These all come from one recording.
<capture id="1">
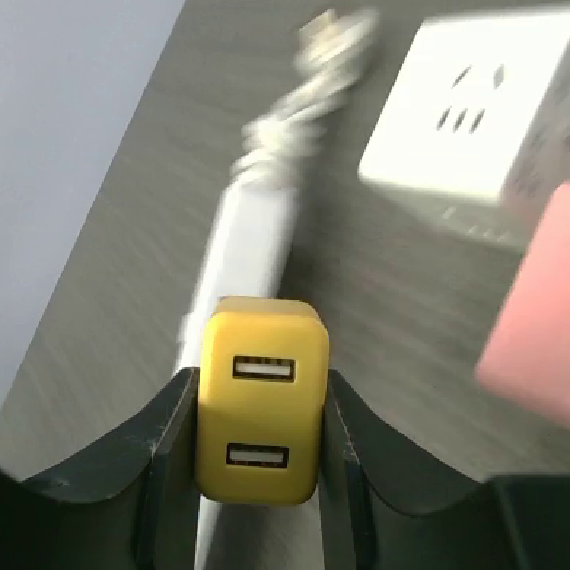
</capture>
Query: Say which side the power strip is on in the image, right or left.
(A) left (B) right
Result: (B) right
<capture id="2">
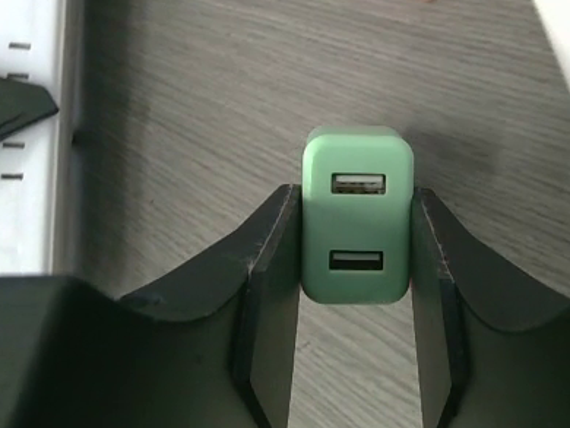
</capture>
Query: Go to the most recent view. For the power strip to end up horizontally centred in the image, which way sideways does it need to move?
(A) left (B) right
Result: (B) right
